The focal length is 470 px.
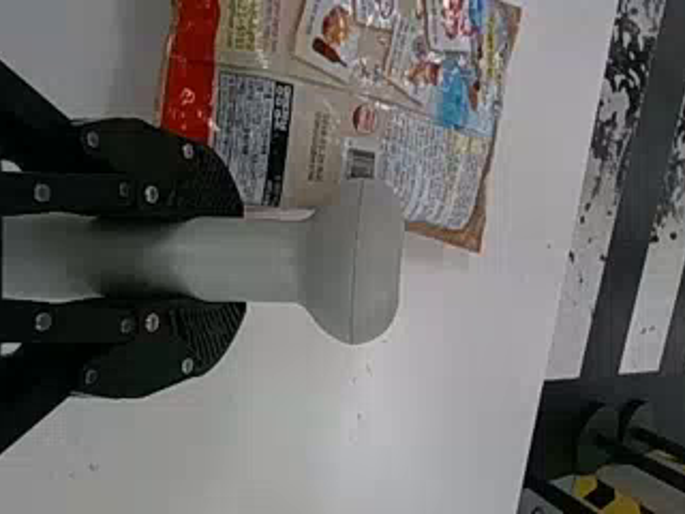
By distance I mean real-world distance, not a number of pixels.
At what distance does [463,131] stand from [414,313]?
0.137 metres

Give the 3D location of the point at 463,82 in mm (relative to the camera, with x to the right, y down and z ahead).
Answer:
(74, -107, 278)

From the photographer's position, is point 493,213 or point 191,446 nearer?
point 191,446

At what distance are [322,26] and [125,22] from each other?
9.3 cm

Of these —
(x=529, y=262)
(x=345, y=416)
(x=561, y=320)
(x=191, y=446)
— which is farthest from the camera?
(x=561, y=320)

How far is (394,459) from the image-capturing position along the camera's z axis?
1.187 ft

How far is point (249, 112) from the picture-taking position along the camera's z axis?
0.728ft

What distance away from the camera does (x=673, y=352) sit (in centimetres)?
226.5

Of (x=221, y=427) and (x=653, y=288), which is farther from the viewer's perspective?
(x=653, y=288)

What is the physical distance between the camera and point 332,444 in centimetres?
33.1

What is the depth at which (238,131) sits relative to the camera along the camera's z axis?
0.730ft

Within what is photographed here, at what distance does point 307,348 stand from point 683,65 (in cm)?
231.1

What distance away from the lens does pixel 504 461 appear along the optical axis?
17.07 inches

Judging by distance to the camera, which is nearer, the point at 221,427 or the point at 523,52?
the point at 221,427

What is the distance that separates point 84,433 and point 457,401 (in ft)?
0.874

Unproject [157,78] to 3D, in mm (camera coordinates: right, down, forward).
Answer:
(-91, -88, 238)

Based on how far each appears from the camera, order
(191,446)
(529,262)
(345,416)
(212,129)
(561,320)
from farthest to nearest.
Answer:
(561,320) → (529,262) → (345,416) → (191,446) → (212,129)

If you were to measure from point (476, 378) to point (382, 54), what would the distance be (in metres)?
0.274

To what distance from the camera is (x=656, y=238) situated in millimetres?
1966

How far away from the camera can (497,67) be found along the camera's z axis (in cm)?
29.5

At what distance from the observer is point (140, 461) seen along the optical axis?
26.9cm

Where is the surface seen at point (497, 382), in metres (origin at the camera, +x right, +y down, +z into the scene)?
(0.140, 0.113, 0.407)

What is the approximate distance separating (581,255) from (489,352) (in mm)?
1524
